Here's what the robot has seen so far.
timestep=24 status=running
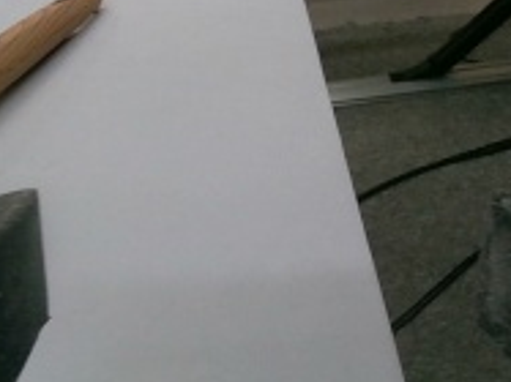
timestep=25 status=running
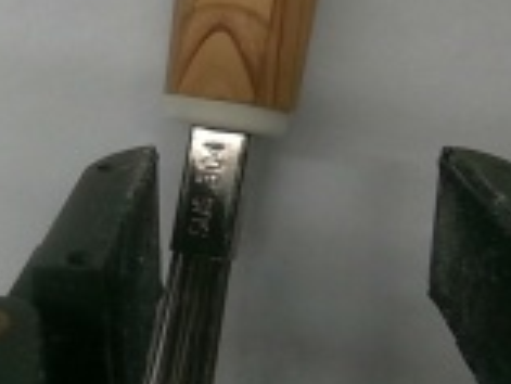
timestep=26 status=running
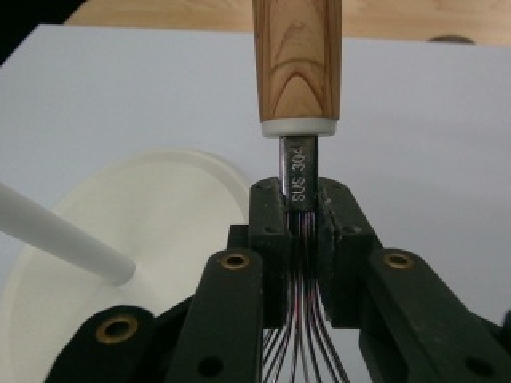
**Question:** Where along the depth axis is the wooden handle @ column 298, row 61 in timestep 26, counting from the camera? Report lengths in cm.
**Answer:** 8.3cm

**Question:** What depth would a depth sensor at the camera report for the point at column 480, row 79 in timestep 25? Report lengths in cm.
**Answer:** 11.9cm

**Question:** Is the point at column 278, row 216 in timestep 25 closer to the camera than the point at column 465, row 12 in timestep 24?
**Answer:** yes

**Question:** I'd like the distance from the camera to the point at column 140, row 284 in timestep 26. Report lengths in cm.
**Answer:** 24.2cm

